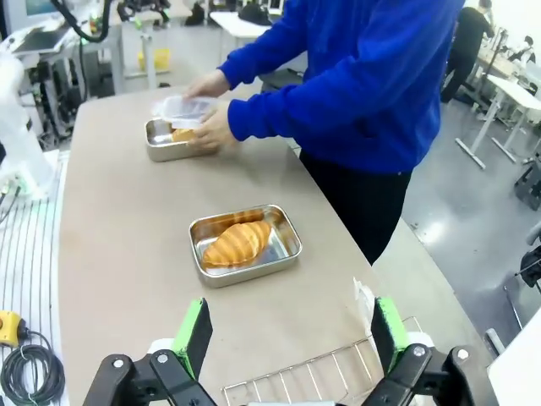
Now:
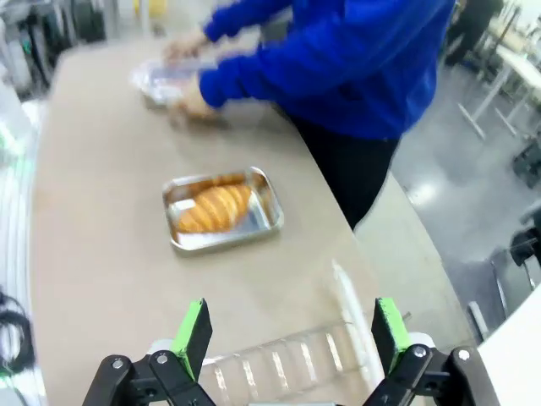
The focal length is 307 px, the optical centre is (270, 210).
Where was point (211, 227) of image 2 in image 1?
[236, 260]
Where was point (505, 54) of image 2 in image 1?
[496, 80]
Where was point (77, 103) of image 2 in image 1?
[98, 150]
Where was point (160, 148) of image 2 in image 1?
[182, 191]
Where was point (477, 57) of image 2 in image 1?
[470, 89]
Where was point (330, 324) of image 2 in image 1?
[354, 344]
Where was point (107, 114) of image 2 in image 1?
[129, 160]
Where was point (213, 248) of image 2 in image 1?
[238, 276]
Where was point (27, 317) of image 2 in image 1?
[50, 352]
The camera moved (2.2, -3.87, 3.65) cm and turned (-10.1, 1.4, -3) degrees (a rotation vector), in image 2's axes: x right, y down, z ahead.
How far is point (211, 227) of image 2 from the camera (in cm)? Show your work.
Same point in image 1: (236, 260)
Lens distortion: small
With the camera's turn undone = (236, 260) rotated by (10.1, -1.4, 3) degrees = (228, 204)
Shift in y = 204 - 227 = -23 px
Pixels from centre = 204 - 210 = -6 px
Depth = (focal length · move down - pixels from centre · move ahead) / shift = (307 · (-3.87) - (-6) · 3.65) / (-23) = (-1188.09 - (-21.9)) / (-23) = -1166.19 / (-23) = 50.7 cm
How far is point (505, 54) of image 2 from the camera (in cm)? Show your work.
Same point in image 1: (496, 80)
Lens distortion: too large to triangulate
Estimated depth ≈ 172.5 cm
